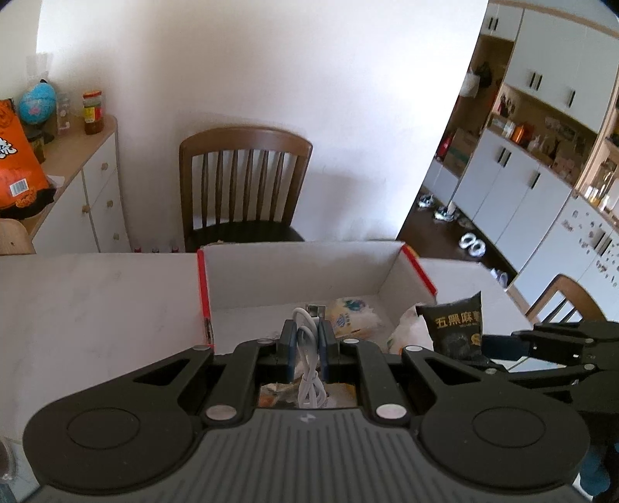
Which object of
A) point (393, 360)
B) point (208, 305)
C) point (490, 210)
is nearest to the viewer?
point (393, 360)

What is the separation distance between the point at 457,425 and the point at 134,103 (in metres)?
1.058

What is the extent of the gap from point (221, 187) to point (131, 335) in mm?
741

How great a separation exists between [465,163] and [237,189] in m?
2.312

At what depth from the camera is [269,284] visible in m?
0.374

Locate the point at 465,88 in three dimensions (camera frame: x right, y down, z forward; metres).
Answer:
(1.638, -1.761, 2.262)

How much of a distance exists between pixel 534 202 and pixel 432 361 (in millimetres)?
2390

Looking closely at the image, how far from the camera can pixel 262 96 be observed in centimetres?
85.4

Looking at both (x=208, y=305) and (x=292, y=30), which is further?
(x=292, y=30)

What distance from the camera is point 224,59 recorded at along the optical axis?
0.728 meters

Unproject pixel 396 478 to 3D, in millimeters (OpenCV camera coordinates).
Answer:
(16, 39, 39)

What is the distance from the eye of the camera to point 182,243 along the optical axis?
3.820 ft

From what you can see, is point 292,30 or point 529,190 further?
point 529,190

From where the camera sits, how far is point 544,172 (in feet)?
5.120

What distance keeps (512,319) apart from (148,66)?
1211 mm

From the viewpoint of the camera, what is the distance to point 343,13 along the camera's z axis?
2.267ft

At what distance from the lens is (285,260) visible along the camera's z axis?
354mm

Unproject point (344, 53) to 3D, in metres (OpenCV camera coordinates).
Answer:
(0.131, -0.701, 0.801)

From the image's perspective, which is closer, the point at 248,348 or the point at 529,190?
the point at 248,348

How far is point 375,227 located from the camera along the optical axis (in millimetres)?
1414

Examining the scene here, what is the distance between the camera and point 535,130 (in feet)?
5.926

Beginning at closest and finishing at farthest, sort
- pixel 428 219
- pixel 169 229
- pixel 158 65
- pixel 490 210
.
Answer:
pixel 158 65
pixel 169 229
pixel 490 210
pixel 428 219

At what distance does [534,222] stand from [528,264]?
0.327 metres
